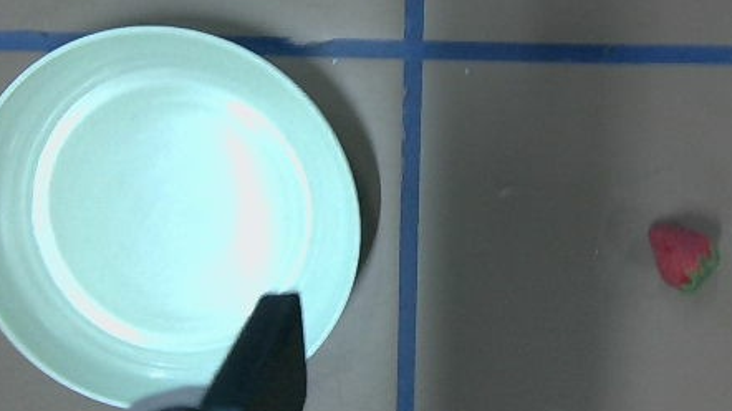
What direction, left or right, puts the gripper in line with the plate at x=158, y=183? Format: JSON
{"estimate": "left"}
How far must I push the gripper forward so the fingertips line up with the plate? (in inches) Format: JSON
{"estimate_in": 9.3}
